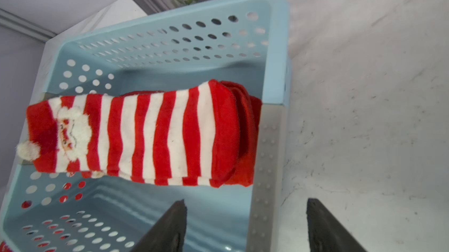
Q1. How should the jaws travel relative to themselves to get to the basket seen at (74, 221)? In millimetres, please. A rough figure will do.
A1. Move the gripper 200 millimetres to the left, 117 millimetres down and 68 millimetres forward.

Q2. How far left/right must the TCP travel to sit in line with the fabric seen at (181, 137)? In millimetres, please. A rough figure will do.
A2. Estimate: 55 millimetres to the left.

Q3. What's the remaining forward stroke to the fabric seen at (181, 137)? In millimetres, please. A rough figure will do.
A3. 64 millimetres.

